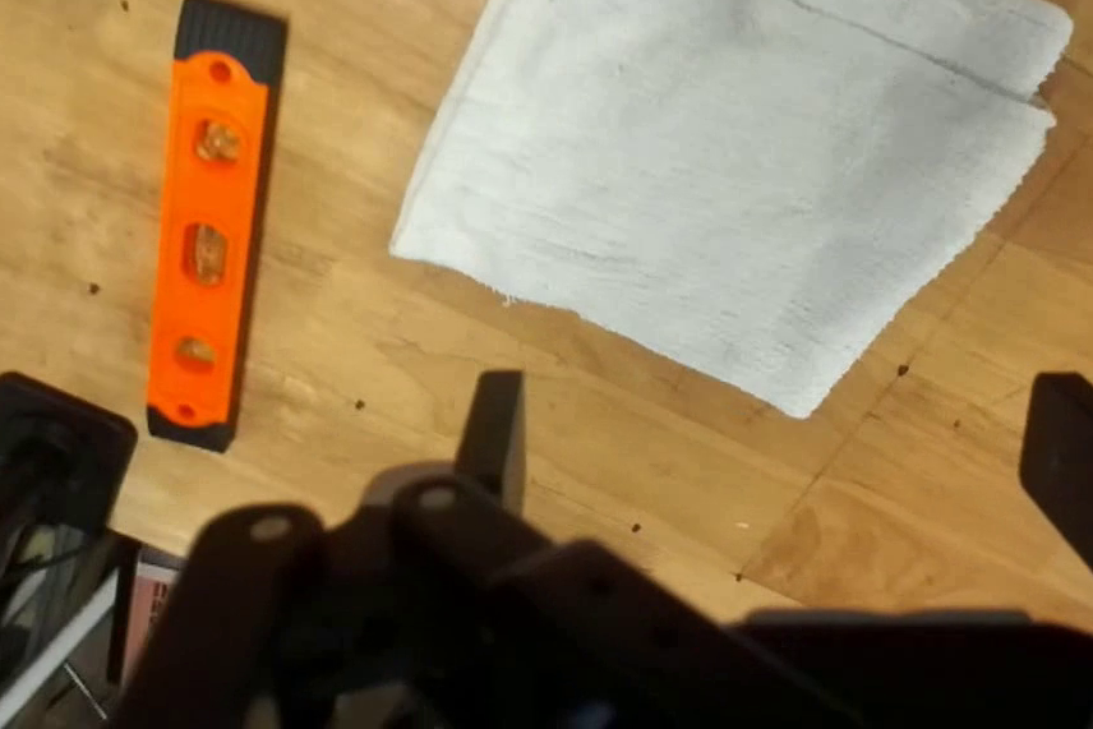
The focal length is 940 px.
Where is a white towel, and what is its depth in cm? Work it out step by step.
Pixel: (736, 137)
Edges: (485, 9), (974, 236)
Size in the image = sqrt((974 - 485)**2 + (236 - 9)**2) = 539 px
True size ~ 22.8 cm
Distance from the camera = focal length * true size / size in the image = 940 * 22.8 / 539 = 39.8 cm
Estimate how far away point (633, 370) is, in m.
0.457
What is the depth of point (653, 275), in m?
0.429
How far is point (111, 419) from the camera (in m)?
0.488
